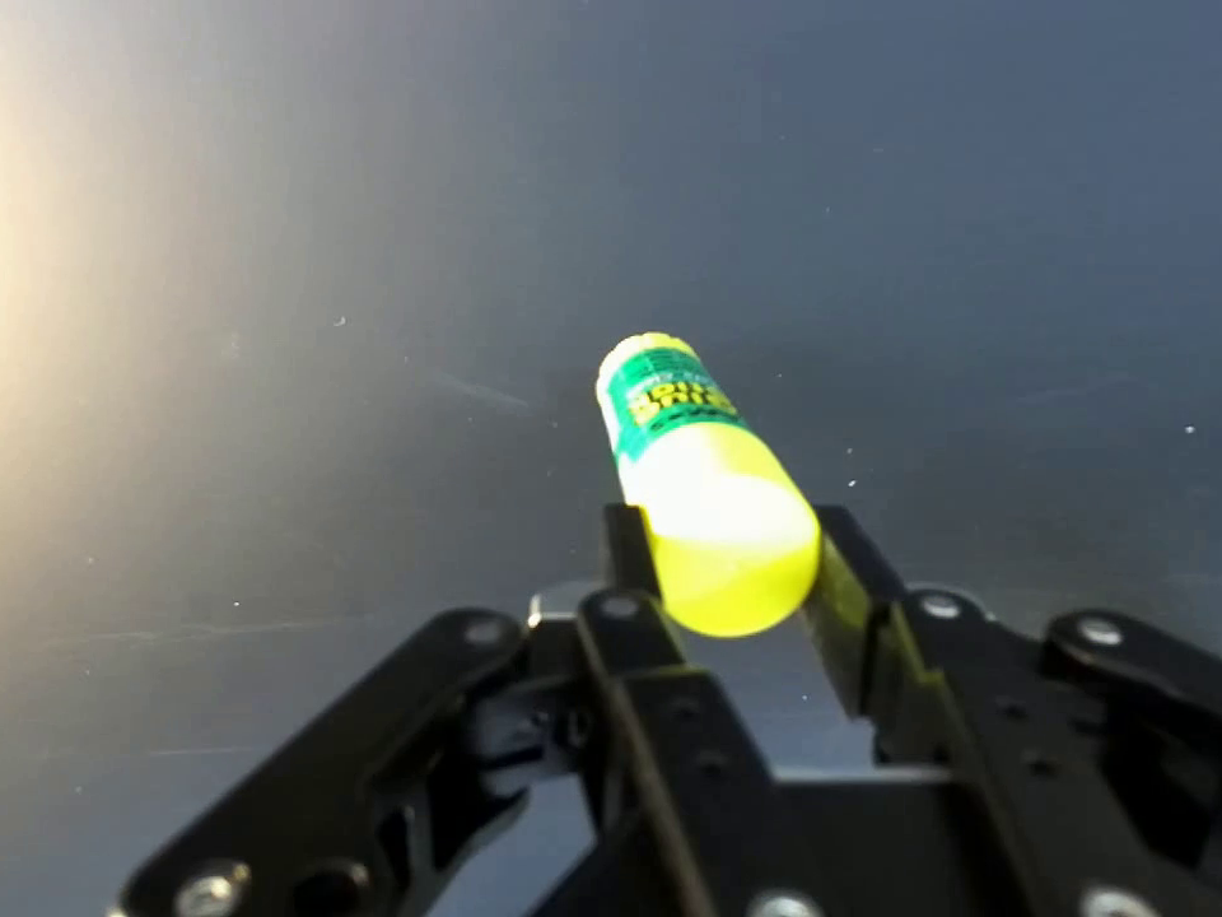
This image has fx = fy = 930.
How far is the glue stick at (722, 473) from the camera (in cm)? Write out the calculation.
Physical size ≈ 2.7 cm
Endpoints: (637, 505), (773, 455)
Size in the image = √((773 − 637)² + (505 − 455)²) = 145 px
Depth = focal length × physical size ÷ size in the image = 930 × 2.7 ÷ 145 = 17.3 cm
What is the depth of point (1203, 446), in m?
0.34
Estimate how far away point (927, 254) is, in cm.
31.3
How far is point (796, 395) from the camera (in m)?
0.33
